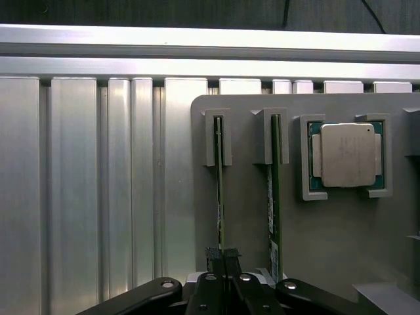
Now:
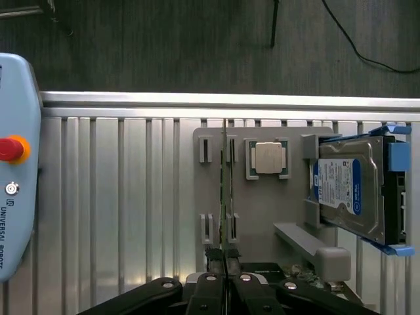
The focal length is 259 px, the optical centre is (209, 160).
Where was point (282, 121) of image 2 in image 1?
[365, 83]
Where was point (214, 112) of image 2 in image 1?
[234, 66]
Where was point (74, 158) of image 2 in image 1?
out of view
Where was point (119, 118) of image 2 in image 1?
[40, 77]
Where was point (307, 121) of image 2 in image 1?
[412, 83]
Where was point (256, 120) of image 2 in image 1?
[315, 81]
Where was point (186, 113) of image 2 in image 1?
[178, 68]
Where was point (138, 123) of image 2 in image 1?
[80, 86]
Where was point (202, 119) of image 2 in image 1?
[210, 80]
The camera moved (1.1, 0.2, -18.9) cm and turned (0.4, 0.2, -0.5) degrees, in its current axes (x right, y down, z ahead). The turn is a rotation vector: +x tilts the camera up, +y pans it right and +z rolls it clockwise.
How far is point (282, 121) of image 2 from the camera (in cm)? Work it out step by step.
Match in image 1: (365, 83)
Lens distortion: small
With the camera's turn undone = (365, 83) rotated by (-0.4, -0.2, 0.5) degrees = (364, 86)
Shift in x = 364 - 282 = 82 px
Pixels from centre = 364 - 209 = 155 px
Depth = (focal length * move right - pixels from centre * move ahead) / shift = (259 * 1.1 - 155 * (-18.9)) / 82 = (284.9 - (-2929.5)) / 82 = 3214.4 / 82 = 39.2 cm
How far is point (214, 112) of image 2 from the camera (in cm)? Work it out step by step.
Match in image 1: (234, 66)
Lens distortion: small
With the camera's turn undone = (234, 66) rotated by (-0.4, -0.2, 0.5) degrees = (234, 68)
Shift in y = 68 - 112 = -44 px
Pixels from centre = 68 - 160 = -92 px
Depth = (focal length * move down - pixels from centre * move ahead) / shift = (259 * 0.2 - (-92) * (-18.9)) / (-44) = (51.8 - 1738.8) / (-44) = -1687 / (-44) = 38.3 cm
